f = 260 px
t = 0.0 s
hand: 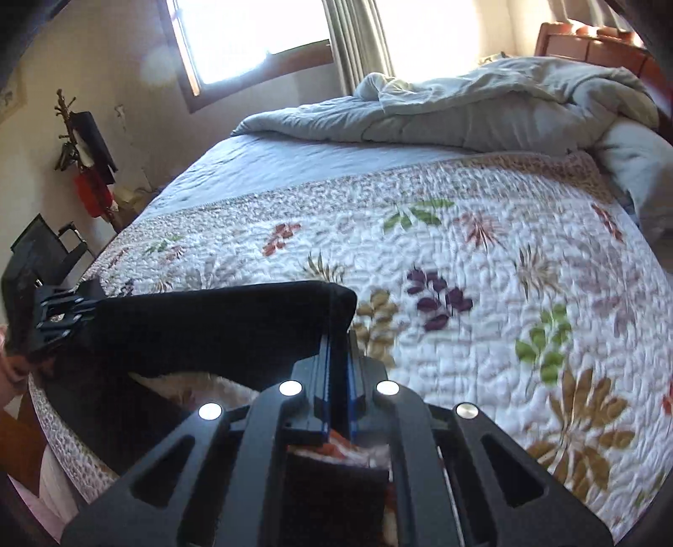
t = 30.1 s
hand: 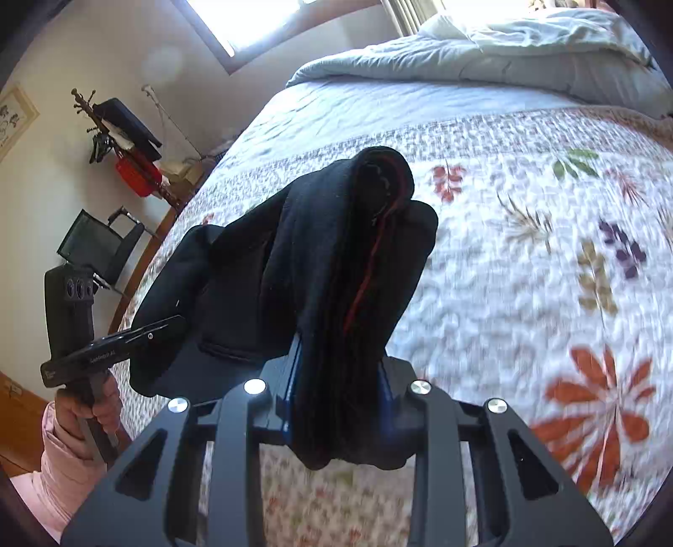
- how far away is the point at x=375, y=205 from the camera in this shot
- 101 millimetres
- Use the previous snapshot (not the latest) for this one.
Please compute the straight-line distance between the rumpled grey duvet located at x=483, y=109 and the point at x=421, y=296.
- 486 millimetres
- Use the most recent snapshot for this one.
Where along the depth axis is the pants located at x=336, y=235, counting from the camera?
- 94 millimetres
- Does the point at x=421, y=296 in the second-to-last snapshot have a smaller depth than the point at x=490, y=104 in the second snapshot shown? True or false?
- true
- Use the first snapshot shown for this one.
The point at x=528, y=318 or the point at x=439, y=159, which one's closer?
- the point at x=528, y=318
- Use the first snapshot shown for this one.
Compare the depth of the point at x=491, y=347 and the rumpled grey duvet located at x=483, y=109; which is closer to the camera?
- the point at x=491, y=347
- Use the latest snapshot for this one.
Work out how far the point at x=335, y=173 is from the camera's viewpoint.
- 108 millimetres
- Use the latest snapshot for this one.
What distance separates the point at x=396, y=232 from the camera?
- 102 millimetres
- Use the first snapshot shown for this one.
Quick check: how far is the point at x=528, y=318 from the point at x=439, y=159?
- 439 millimetres
